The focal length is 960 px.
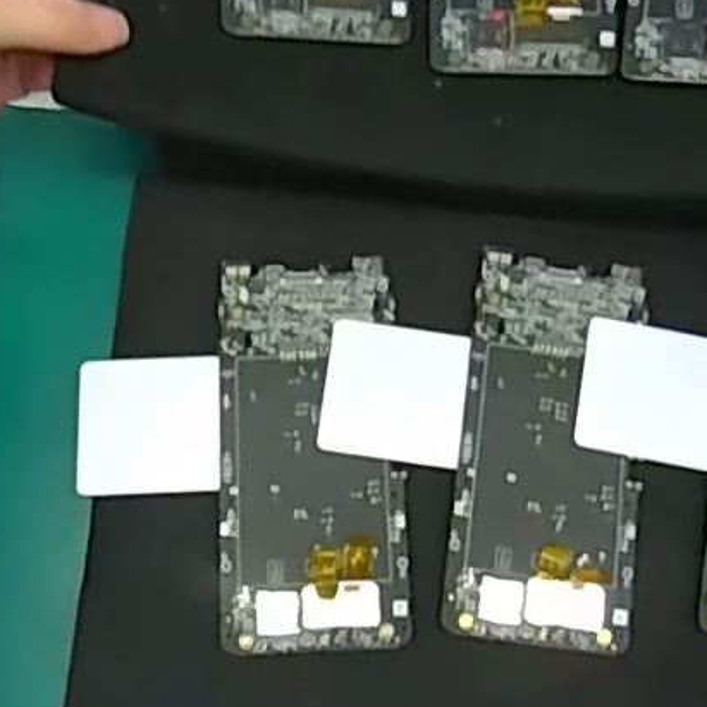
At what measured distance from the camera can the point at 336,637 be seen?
369mm

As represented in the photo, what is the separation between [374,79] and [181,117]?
0.076 metres

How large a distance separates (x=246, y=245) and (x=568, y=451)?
0.158 m

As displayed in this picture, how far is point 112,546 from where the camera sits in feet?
1.245

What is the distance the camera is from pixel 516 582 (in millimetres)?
373

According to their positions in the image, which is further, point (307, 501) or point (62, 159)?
point (62, 159)

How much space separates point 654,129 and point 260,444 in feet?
0.650

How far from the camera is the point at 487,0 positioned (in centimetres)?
37.6

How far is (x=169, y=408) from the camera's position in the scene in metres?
0.389

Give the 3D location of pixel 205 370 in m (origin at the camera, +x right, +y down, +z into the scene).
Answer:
(-0.060, 0.007, 0.394)

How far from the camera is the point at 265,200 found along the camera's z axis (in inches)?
16.13

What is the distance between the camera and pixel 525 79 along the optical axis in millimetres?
372

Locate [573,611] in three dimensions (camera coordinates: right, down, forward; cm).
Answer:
(8.5, 9.9, 36.9)

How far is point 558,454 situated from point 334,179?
5.88 inches

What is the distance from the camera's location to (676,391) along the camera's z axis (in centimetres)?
39.5

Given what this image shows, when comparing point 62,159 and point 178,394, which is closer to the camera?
point 178,394

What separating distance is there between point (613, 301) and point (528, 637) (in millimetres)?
141

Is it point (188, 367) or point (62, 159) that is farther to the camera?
point (62, 159)

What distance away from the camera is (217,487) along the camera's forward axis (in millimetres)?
382

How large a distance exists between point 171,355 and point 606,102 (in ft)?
0.659

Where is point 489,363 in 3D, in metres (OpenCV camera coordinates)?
(0.056, 0.004, 0.395)
